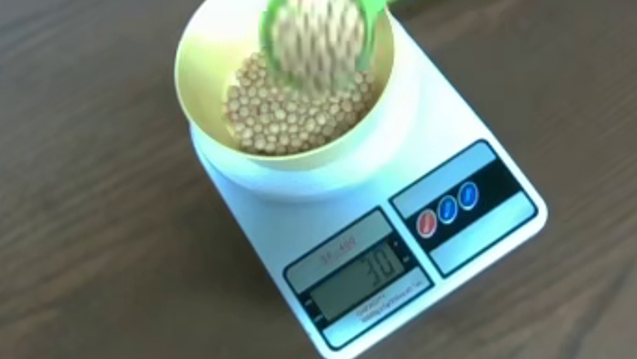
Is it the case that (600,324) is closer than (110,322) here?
Yes

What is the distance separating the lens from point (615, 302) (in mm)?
320

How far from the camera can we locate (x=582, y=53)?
1.262 ft

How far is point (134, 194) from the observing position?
402 millimetres

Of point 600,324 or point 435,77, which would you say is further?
point 435,77

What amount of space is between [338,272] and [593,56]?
21.5 cm

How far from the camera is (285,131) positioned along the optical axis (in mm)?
342

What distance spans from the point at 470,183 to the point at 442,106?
0.051 meters

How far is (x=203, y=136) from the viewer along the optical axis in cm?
31.4

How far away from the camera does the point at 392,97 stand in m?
0.350

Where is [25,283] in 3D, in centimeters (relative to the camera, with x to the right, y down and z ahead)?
(-18.6, 6.6, 39.0)

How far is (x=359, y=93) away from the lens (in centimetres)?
34.6

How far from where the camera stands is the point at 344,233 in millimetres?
342

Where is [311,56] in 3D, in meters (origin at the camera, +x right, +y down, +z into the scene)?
(-0.002, -0.047, 0.239)

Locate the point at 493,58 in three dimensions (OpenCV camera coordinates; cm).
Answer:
(11.4, -7.9, 39.4)

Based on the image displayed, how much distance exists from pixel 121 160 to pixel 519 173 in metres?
0.257

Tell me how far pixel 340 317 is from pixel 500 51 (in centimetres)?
20.4

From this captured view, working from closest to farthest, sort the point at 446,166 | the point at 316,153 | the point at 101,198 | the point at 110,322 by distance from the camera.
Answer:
the point at 316,153 → the point at 446,166 → the point at 110,322 → the point at 101,198

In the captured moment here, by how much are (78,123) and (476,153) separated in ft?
0.890

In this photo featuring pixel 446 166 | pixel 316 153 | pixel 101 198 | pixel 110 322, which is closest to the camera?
pixel 316 153

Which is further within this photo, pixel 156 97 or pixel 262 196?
pixel 156 97

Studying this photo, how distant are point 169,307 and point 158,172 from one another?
0.092m

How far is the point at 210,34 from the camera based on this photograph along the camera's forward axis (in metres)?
0.352
